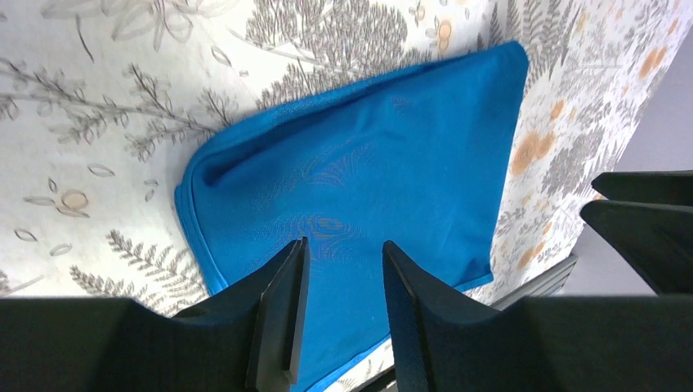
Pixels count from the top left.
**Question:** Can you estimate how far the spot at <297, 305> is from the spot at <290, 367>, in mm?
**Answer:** 20

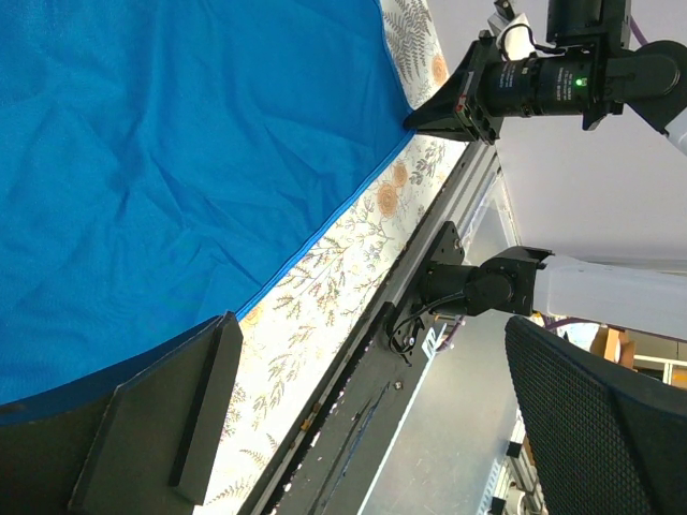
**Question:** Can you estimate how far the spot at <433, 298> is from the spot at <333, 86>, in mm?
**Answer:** 274

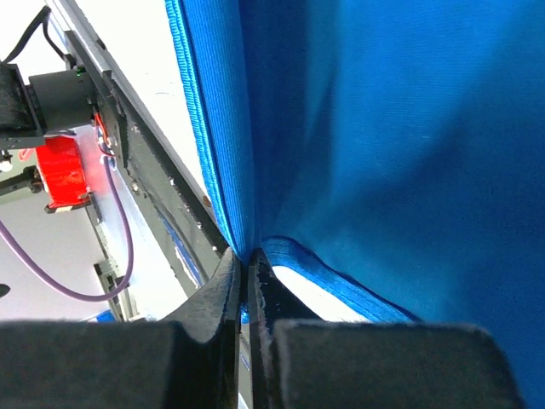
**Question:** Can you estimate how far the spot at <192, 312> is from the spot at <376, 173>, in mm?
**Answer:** 70

